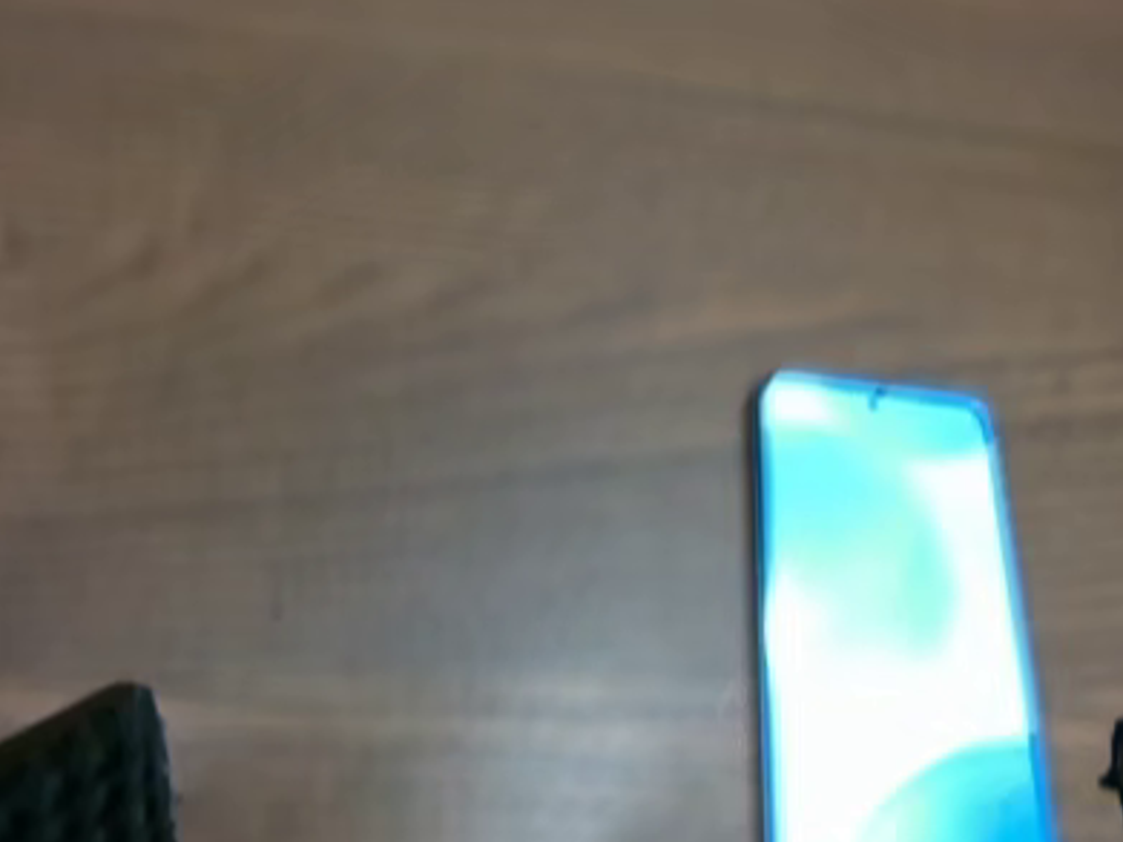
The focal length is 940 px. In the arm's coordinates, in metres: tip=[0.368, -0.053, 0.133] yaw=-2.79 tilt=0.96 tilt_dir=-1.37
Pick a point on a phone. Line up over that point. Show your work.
Phone: at (911, 803)
Where the gripper would land: (490, 824)
Error right in the image ~ 0.103 m
Error up in the image ~ 0.006 m
Image right, in the arm's axes = (cos(yaw), sin(yaw)) = (cos(-2.79), sin(-2.79)) = (-0.939, -0.344)
Image up, in the arm's axes = (-sin(yaw), cos(yaw)) = (0.344, -0.939)
Move = error right * image right + error up * image up = 0.103 * (-0.939, -0.344) + 0.006 * (0.344, -0.939) = (-0.095, -0.041) m
New position = tip + move = (0.368, -0.053) + (-0.095, -0.041) = (0.273, -0.094) m
Length of the move = sqrt((-0.095)**2 + (-0.041)**2) = 0.103 m
Already lined up (within 0.02 m)? 0.103 >= 0.02, so no
